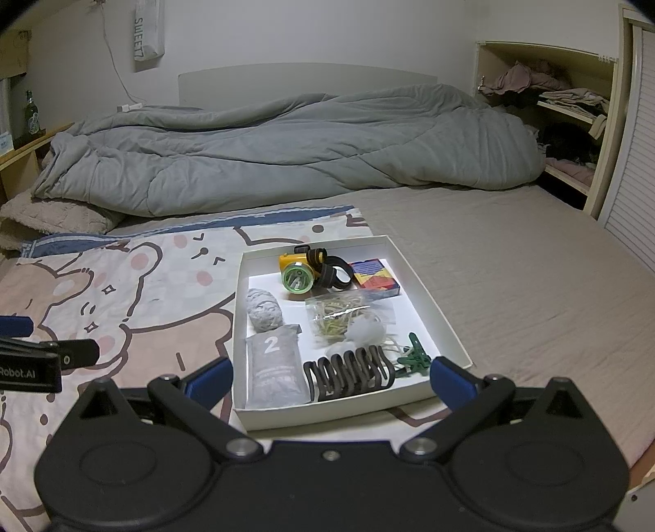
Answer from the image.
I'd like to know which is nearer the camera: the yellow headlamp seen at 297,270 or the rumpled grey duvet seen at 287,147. The yellow headlamp is closer to the camera.
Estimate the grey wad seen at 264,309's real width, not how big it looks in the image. Probably around 4.7 cm.
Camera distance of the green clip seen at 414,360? Approximately 35.9 cm.
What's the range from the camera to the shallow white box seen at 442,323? Approximately 38.5 cm.
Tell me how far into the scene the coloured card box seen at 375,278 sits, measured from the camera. The coloured card box seen at 375,278 sits about 50.1 cm away.
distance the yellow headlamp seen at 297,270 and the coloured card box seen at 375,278 The distance is about 13.0 cm.
